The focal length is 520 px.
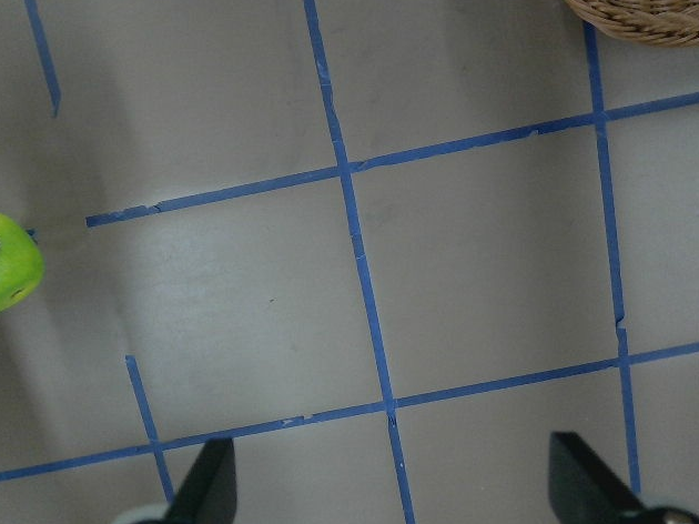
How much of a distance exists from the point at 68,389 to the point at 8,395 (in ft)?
0.208

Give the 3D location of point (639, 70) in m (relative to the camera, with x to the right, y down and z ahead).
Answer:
(0.259, -0.171, 0.459)

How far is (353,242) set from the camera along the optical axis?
0.491 meters

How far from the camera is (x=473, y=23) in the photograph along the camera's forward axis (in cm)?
45.2

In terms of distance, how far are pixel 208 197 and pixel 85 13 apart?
190 mm

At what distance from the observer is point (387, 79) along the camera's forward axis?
1.515 feet

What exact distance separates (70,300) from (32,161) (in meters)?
0.135

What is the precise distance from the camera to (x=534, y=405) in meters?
0.522

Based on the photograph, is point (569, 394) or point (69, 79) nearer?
point (69, 79)

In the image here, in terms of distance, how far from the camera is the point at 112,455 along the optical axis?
0.537m

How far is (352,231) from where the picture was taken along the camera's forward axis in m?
0.489

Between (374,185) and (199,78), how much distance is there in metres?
0.185

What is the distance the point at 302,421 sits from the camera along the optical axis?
528mm

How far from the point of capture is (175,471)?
0.540 metres

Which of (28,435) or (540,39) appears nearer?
(540,39)

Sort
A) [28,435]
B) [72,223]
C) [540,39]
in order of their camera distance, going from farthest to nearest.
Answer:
[28,435]
[72,223]
[540,39]

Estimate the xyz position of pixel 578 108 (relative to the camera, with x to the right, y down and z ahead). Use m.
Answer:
(0.207, -0.139, 0.465)

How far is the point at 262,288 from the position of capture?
500 millimetres

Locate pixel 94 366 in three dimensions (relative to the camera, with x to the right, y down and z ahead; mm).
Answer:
(-255, 105, 518)

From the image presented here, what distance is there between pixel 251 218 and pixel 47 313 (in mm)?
225

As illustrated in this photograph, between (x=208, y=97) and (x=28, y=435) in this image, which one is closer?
(x=208, y=97)

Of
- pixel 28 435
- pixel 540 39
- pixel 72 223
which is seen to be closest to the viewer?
pixel 540 39

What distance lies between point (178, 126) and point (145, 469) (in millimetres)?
352
